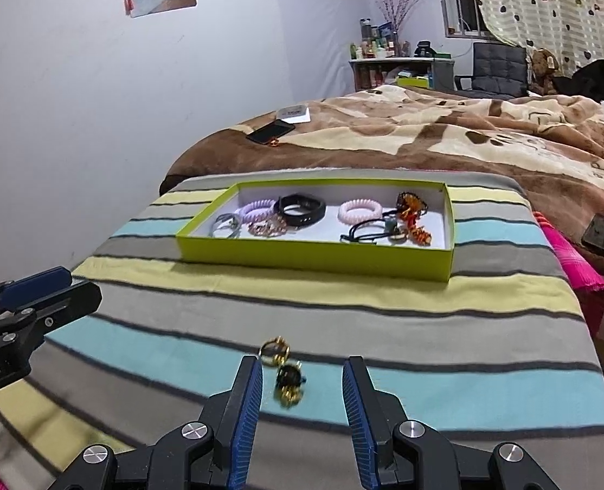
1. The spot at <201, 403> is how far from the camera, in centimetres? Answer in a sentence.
From the lens, the spot at <201, 403> is about 19.6 centimetres away.
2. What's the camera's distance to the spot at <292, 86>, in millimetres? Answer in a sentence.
The estimated depth of the spot at <292, 86> from the camera is 2104 millimetres.
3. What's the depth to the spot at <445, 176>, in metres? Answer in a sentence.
The depth of the spot at <445, 176> is 0.453 metres.
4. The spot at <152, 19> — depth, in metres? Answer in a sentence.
The distance from the camera to the spot at <152, 19> is 1.294 metres.
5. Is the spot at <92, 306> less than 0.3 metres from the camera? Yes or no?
yes
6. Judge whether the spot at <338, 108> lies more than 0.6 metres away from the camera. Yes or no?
yes
